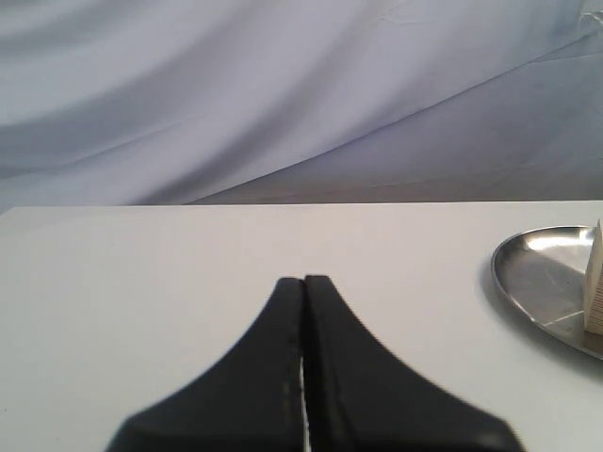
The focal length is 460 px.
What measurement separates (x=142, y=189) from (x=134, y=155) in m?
0.08

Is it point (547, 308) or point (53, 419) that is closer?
point (53, 419)

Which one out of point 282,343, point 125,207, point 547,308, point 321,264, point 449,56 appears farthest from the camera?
point 449,56

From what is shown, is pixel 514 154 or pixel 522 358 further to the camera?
pixel 514 154

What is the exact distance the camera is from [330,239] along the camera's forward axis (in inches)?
23.15

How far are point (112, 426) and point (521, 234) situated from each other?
1.531ft

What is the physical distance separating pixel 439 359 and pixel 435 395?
0.36 m

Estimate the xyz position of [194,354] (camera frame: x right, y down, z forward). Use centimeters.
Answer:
(-9.3, 13.1, 41.0)

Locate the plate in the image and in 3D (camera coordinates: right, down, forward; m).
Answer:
(542, 273), at (0.257, 0.073, 0.497)

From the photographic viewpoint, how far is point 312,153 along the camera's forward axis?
3.493ft

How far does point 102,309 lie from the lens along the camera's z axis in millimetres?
477

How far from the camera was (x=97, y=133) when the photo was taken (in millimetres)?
1047

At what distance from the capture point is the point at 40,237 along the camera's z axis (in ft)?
2.06

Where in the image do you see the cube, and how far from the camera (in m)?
[595,283], 0.413 m

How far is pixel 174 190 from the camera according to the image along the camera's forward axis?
109.8 centimetres

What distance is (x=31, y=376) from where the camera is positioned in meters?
0.40

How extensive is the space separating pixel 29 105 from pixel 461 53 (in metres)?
0.94

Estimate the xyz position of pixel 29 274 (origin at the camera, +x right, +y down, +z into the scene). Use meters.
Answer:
(-0.313, 0.081, 0.543)

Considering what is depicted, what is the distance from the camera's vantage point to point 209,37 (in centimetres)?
95.6
